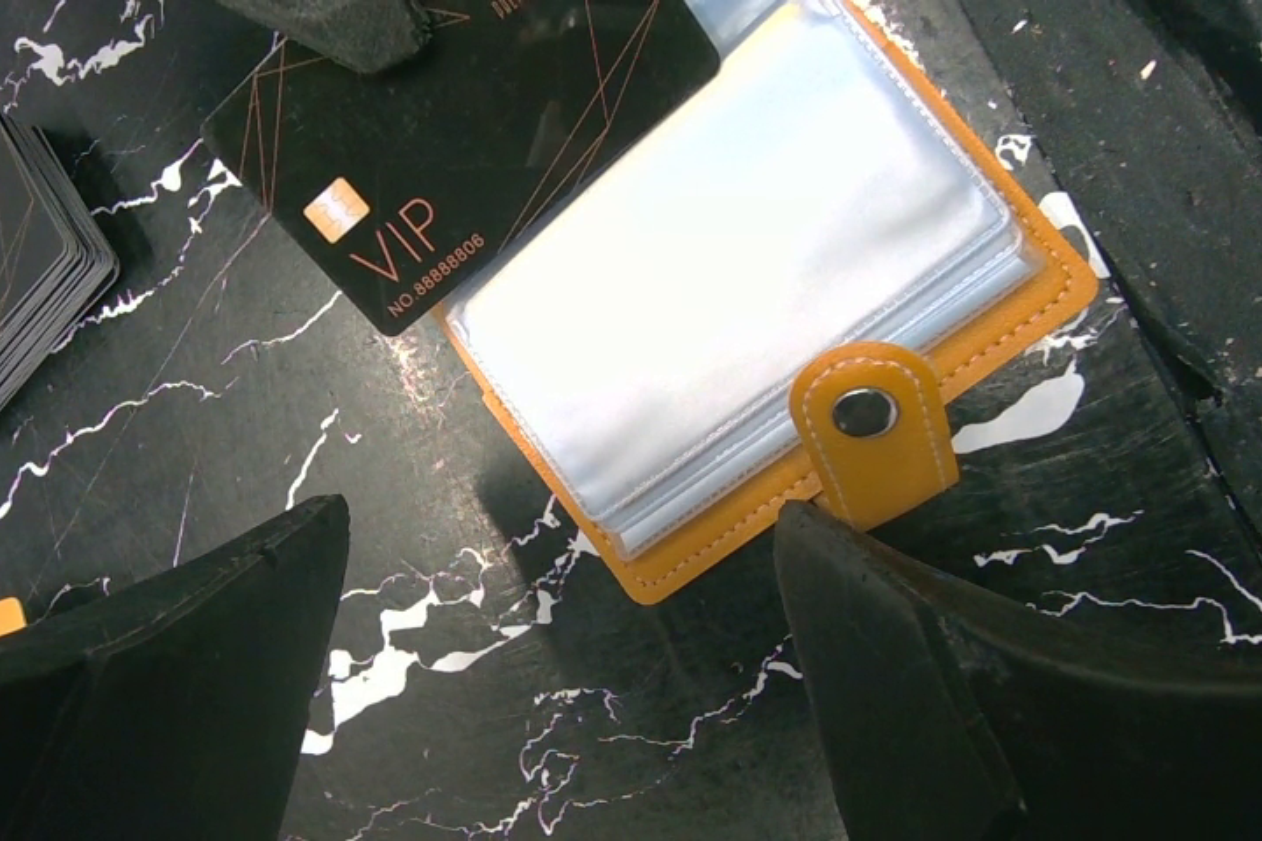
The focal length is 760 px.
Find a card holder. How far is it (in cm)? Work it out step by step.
Position in the image: (808, 249)
Edges: (568, 508), (979, 142)
Apparent span = √((979 − 568)² + (508 − 142)²) = 550 px
Physical span ≈ 10.2 cm
Depth = focal length × physical span / apparent span = 760 × 10.2 / 550 = 14.1 cm
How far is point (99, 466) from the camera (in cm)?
21.6
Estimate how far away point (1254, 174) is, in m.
0.129
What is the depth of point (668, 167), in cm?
14.3
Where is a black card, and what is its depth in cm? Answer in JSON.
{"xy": [405, 165], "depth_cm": 14.3}
